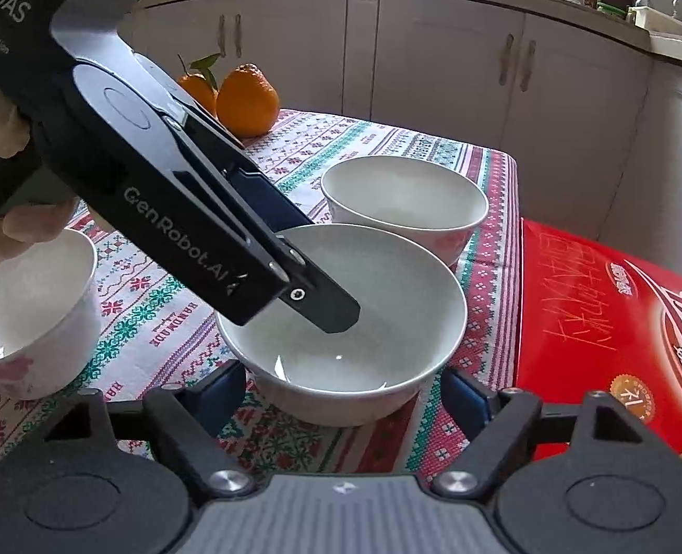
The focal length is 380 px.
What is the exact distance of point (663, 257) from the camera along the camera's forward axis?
60.5 centimetres

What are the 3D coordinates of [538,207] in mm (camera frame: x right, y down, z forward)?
(581, -206, 1028)

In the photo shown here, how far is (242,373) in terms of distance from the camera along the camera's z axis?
12.6 centimetres

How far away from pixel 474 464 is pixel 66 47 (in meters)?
0.141

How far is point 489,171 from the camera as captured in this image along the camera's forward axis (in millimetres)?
415

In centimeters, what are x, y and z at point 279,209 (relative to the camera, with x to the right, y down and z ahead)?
(-3.1, -3.4, 19.5)

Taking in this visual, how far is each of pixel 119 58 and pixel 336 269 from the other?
137 mm

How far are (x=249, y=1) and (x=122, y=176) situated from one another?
1167mm

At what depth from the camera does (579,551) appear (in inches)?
1.40

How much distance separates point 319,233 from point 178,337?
0.103m

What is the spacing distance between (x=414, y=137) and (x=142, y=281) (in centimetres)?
38.4

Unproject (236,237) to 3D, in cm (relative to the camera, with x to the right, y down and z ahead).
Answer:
(-2.7, -1.0, 9.8)

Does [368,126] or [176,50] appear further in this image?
[176,50]

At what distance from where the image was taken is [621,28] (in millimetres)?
619

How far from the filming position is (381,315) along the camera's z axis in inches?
7.22

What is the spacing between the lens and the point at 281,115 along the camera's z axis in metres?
0.537

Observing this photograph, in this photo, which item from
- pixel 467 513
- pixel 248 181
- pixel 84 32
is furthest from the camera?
pixel 248 181

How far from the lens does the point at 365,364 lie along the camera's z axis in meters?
0.178

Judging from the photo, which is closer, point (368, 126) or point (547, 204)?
point (368, 126)

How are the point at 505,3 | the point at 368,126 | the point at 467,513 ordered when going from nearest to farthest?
the point at 467,513 → the point at 368,126 → the point at 505,3

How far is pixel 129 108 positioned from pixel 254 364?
0.287 feet

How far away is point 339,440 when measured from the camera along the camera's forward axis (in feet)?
0.540

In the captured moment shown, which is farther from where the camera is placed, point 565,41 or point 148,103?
point 565,41
